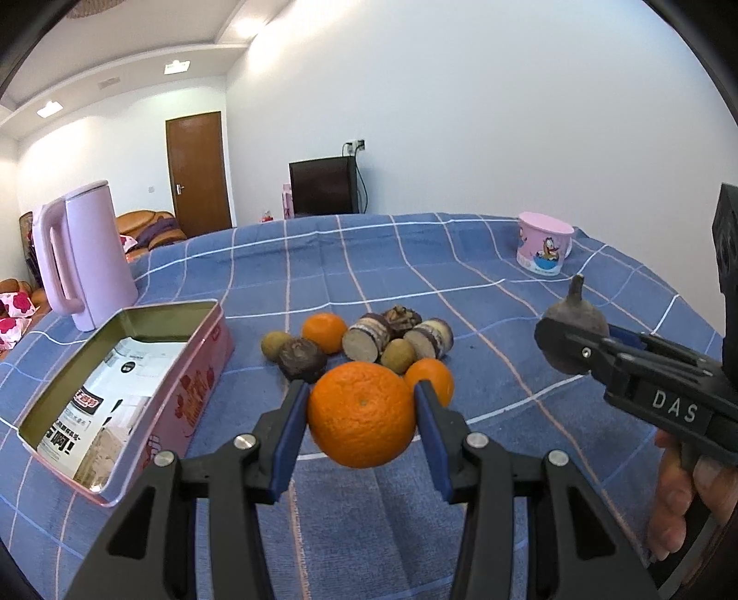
Operator: Give me the range from the camera to the point at (483, 190). (Unit: inches)
Robot: 42.7
Operator: Assess if the open pink tin at (203, 369) is at a larger distance from the camera than the blue checked cloth at (460, 285).
Robot: No.
Operator: what depth is the dark lumpy fruit at (301, 358) at
(Unit: inches)
Robot: 8.0
Operator: From where this photo was taken, how far away is the orange at (361, 412) in inches?
Robot: 3.9
Operator: The point at (410, 283) is how far from the camera in inches?
Robot: 14.0
